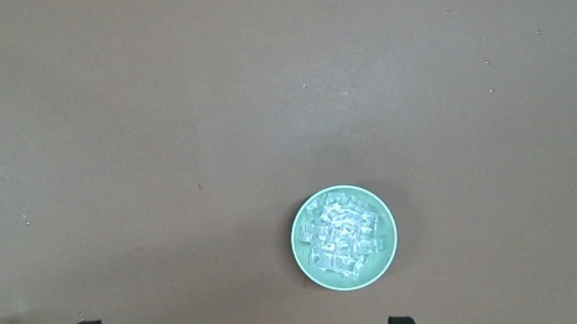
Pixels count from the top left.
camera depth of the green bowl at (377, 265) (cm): 61.3
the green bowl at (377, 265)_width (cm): 13.5
